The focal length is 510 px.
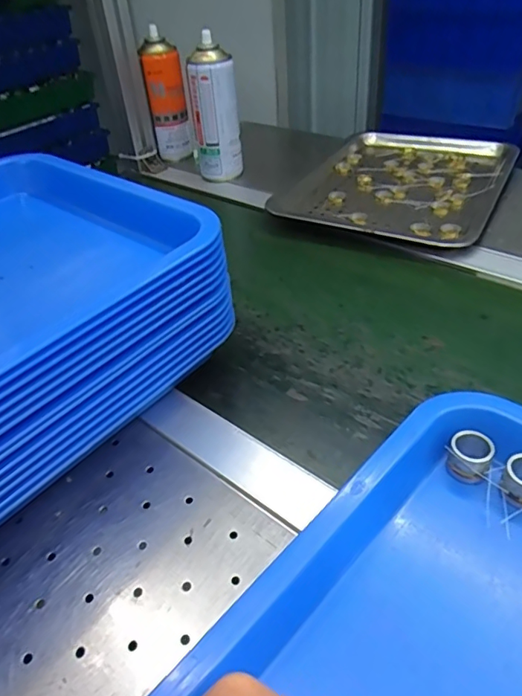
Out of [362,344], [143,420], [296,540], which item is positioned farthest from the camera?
[362,344]

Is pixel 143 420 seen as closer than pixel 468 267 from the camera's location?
Yes

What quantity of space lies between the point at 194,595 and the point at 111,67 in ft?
2.272

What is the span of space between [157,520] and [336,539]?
0.384ft

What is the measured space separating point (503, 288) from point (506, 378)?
0.422 ft

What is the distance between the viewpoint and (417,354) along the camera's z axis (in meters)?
0.427

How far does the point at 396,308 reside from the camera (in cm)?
47.6

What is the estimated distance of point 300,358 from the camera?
0.436 meters

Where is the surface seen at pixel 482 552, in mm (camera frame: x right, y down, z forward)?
(126, 115, 288)

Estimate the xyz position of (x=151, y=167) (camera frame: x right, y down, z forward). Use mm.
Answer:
(-166, -273, 769)

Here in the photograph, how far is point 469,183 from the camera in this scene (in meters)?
0.657

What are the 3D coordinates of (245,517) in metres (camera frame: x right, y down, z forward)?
(-0.010, 0.106, 0.319)

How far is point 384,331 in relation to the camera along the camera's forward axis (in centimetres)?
45.2

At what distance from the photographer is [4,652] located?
0.272m

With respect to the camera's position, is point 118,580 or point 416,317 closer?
point 118,580

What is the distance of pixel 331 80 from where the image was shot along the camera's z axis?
1.793m

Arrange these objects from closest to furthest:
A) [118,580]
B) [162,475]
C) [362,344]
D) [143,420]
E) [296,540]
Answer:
1. [296,540]
2. [118,580]
3. [162,475]
4. [143,420]
5. [362,344]

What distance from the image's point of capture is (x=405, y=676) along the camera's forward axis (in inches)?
9.65

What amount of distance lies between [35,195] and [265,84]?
1.357 m

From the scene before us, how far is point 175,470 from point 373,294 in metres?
0.265

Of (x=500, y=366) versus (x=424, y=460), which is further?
(x=500, y=366)

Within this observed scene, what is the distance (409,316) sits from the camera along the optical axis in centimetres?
46.4

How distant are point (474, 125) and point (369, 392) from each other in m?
1.539
